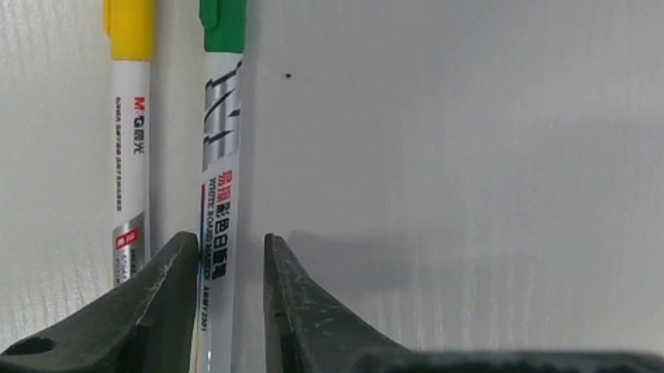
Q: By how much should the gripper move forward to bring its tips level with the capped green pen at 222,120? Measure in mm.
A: 27 millimeters
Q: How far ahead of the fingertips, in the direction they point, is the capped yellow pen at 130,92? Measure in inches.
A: 1.1 inches
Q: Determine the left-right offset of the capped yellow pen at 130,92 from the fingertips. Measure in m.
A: left by 0.034 meters
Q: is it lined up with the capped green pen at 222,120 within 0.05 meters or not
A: yes
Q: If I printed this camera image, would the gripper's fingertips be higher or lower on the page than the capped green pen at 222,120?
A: lower
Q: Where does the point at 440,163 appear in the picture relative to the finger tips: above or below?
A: above
